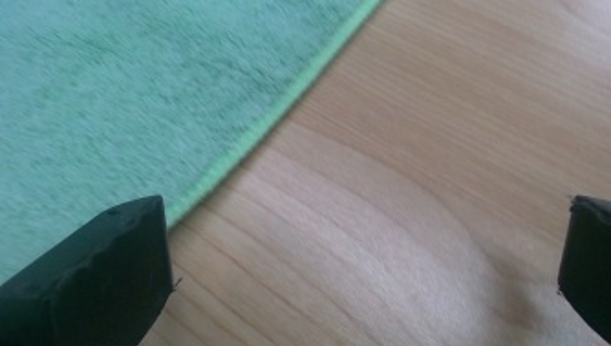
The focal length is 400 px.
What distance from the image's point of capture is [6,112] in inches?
5.68

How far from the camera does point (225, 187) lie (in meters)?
0.124

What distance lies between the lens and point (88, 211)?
12.4 cm

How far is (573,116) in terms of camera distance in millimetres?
126

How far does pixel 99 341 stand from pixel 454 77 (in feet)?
0.415

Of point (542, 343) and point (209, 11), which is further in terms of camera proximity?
point (209, 11)

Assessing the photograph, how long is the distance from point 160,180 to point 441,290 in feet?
0.297

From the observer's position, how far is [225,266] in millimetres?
113

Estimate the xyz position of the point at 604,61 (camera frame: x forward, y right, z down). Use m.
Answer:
(0.135, 0.106, -0.040)

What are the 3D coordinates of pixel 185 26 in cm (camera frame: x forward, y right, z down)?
(15.6, -4.6, -5.6)

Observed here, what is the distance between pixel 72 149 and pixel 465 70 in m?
0.136

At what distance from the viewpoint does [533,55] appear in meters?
0.138

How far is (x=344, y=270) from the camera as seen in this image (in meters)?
0.110

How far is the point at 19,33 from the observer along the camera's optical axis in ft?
0.529

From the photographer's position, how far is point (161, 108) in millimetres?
140

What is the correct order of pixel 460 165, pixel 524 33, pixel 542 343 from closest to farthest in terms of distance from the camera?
1. pixel 542 343
2. pixel 460 165
3. pixel 524 33

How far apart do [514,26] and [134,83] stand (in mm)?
141

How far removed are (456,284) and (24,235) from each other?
127mm

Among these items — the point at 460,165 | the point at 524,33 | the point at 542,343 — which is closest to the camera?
the point at 542,343

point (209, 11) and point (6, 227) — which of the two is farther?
point (209, 11)

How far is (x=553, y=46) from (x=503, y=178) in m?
0.059

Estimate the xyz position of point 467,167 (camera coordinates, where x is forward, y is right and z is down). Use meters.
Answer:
(0.121, 0.050, -0.002)
